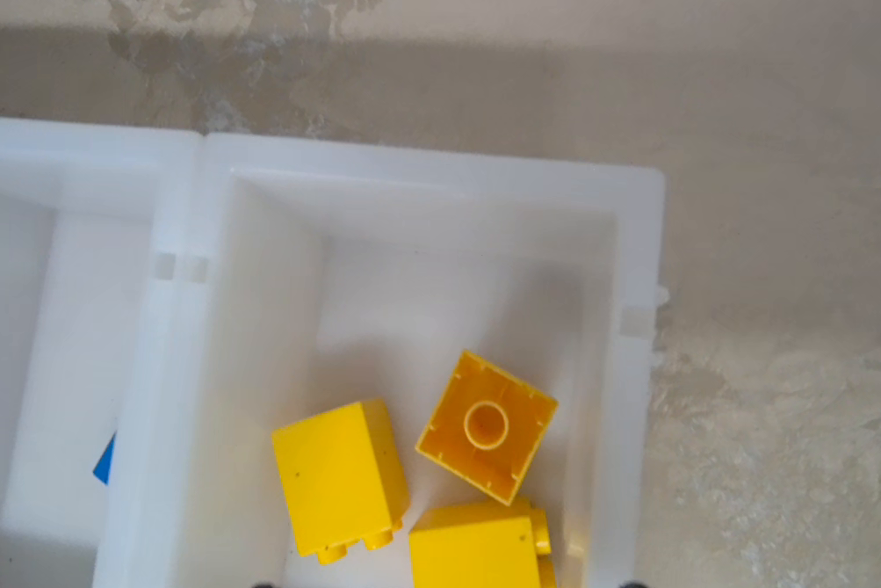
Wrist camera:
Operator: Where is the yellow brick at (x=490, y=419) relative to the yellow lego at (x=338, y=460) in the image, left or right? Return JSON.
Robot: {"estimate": "right"}
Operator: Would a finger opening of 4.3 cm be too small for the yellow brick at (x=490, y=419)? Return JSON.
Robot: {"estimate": false}
